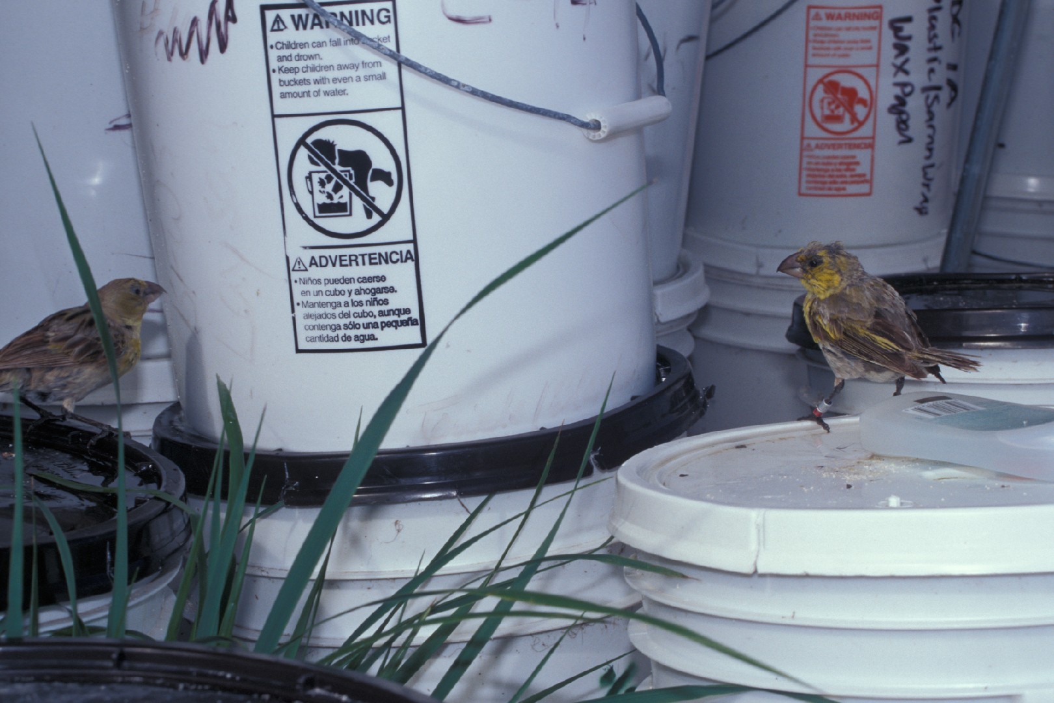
Given the blade of grass located at (117, 396) and the bucket warning label located at (840, 100), return the one farther from the camera.
Answer: the bucket warning label
What's the distance from my viewpoint to the white plastic handle grip located at (628, 117)?
Answer: roughly 963 mm
Please report the distance between the lens and the spot at pixel (225, 378).
Answer: roughly 971 mm
Which is at a greater distance from the camera, the spot at pixel (985, 241) or the yellow finch located at (861, 323)?
Answer: the spot at pixel (985, 241)
What's the length of the vector from the bucket warning label located at (840, 100) to the yellow finch located at (861, 323)?
Answer: roughly 366 mm
Depth of the black bucket lid located at (457, 456) from the viewer?
Answer: roughly 931 mm
